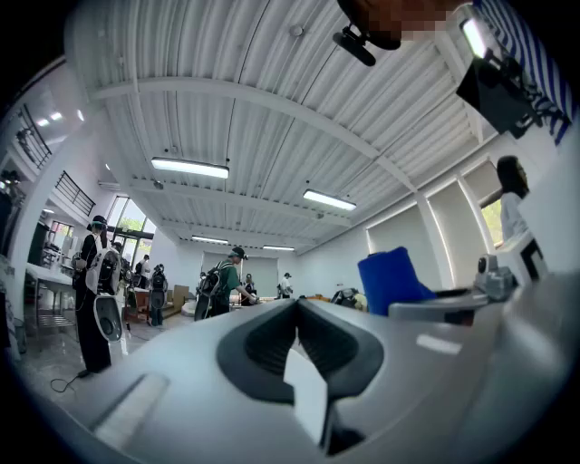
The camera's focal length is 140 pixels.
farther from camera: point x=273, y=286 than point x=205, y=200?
Yes.
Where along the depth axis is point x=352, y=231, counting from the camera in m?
3.84
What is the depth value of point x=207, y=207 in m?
2.92
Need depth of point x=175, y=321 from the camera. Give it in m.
2.50
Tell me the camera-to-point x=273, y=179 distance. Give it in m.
2.32
